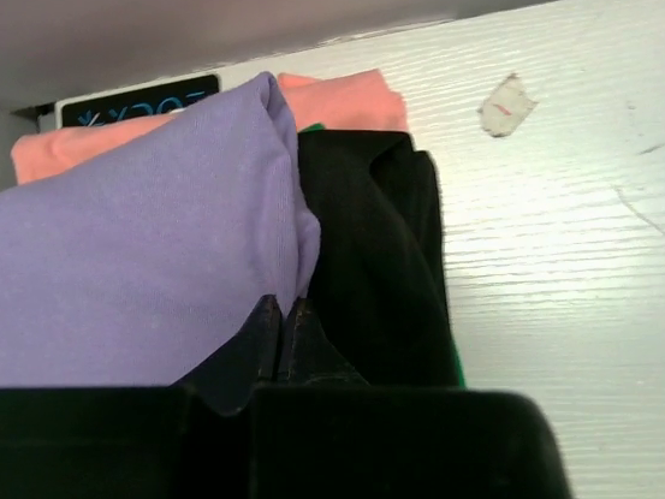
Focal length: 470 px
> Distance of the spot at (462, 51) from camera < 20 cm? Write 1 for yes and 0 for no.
0
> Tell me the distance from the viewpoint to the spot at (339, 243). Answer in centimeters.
About 18.7 cm.
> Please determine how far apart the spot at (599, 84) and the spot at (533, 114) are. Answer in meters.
About 0.033 m.
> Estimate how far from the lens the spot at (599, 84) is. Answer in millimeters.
About 239 mm.
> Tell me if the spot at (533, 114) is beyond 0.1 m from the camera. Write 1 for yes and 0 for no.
1
